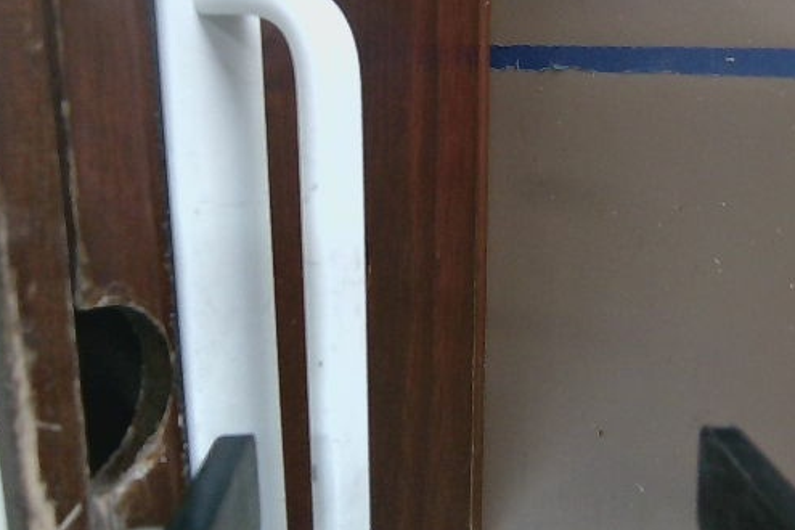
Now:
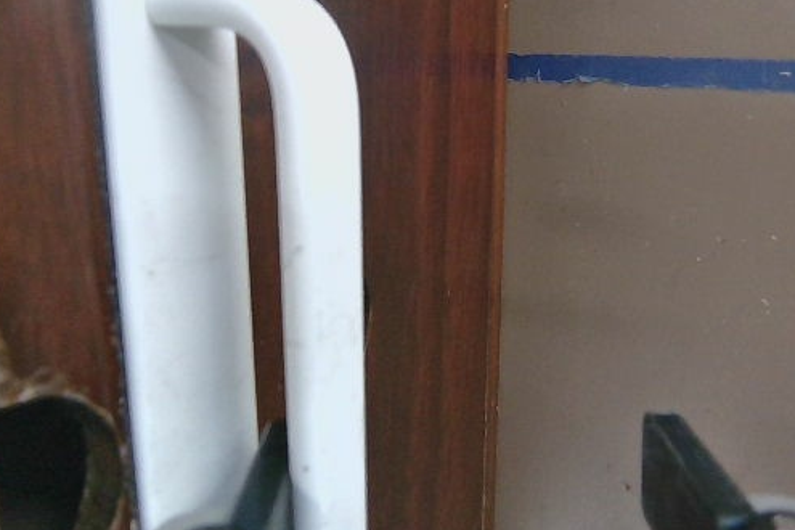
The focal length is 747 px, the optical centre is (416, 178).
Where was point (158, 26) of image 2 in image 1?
[201, 14]
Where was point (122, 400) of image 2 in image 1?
[173, 315]
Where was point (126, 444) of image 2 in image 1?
[175, 351]
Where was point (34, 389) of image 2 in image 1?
[108, 297]
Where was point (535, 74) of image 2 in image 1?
[515, 63]
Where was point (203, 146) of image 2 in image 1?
[235, 112]
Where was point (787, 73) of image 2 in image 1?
[732, 58]
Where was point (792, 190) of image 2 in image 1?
[738, 162]
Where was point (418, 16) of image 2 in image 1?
[409, 11]
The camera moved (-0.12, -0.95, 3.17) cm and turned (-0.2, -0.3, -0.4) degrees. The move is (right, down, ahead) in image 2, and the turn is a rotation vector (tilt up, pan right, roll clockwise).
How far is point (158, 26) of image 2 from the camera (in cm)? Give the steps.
Match in image 1: (201, 14)
Lens distortion: small
With the camera's turn undone = (201, 14) rotated by (0.2, 0.3, 0.4) degrees = (206, 10)
Shift in x = 206 - 158 = 48 px
Pixels from centre = 206 - 416 = -210 px
Depth = (focal length · move right - pixels from centre · move ahead) / shift = (747 · (-0.12) - (-210) · 3.17) / 48 = (-89.64 - (-665.7)) / 48 = 576.06 / 48 = 12.0 cm
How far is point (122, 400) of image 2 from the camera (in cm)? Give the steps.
Match in image 1: (173, 315)
Lens distortion: small
With the camera's turn undone = (173, 315) rotated by (0.2, 0.3, 0.4) degrees = (177, 310)
Shift in y = 310 - 400 = -90 px
Pixels from centre = 310 - 178 = 132 px
Depth = (focal length · move down - pixels from centre · move ahead) / shift = (747 · (-0.95) - 132 · 3.17) / (-90) = (-709.65 - 418.44) / (-90) = -1128.09 / (-90) = 12.5 cm
